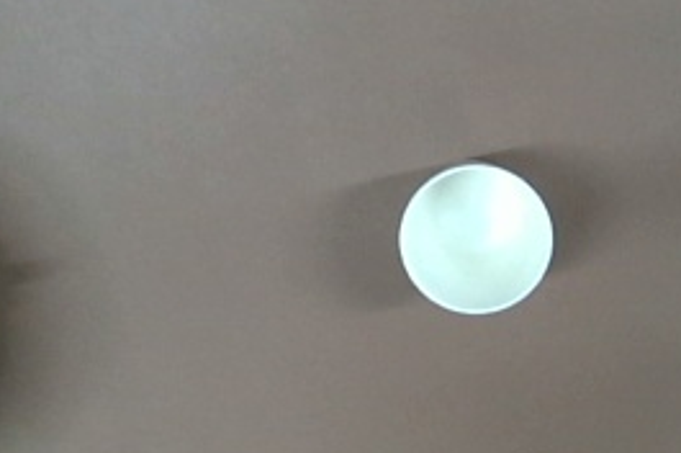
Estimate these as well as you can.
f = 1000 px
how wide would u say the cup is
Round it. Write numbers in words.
eight centimetres
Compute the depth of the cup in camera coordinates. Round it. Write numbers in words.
fifty-five centimetres
